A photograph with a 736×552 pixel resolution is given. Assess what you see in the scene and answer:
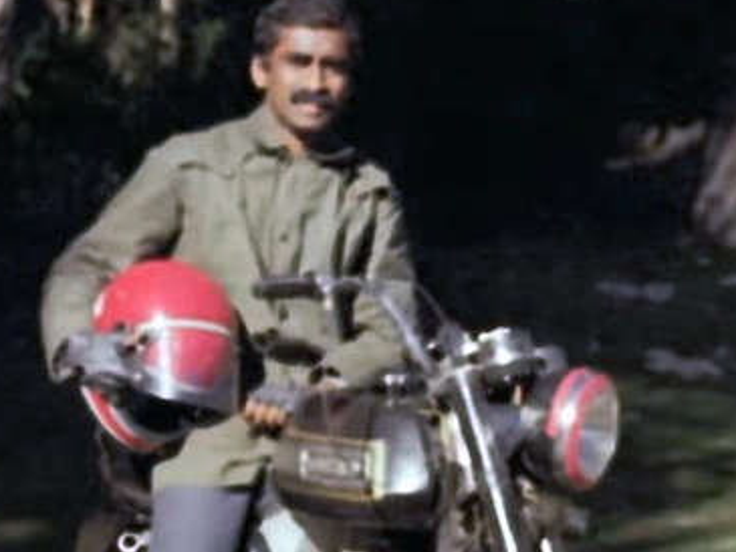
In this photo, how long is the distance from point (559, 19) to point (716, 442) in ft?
34.2

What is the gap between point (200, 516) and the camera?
506 cm

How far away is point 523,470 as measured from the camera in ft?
15.8

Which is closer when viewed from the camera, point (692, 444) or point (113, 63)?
point (692, 444)

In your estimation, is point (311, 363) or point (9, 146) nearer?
point (311, 363)

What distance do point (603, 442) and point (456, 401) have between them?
0.27 metres

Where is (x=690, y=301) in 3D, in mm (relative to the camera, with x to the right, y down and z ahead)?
(2079, 162, 17518)

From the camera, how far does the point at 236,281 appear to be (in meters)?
5.21

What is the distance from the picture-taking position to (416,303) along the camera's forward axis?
520 cm

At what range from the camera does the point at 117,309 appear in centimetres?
483

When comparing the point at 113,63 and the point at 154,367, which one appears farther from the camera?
the point at 113,63

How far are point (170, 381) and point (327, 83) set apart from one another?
756 mm

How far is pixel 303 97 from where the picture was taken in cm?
516

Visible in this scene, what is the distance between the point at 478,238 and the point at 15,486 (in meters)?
9.39

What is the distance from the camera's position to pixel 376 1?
24522mm

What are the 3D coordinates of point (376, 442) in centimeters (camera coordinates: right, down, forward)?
(1, 29, 477)

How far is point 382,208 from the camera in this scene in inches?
211

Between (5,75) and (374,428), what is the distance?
21638mm

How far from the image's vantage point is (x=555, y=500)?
486 cm

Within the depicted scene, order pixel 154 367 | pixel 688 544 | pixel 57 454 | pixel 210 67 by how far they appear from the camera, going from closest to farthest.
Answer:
pixel 154 367 → pixel 688 544 → pixel 57 454 → pixel 210 67

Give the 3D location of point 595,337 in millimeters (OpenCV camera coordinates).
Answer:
(1346, 363, 16048)

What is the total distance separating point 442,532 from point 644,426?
28.0 feet

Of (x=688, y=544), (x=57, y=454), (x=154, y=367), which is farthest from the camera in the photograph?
(x=57, y=454)
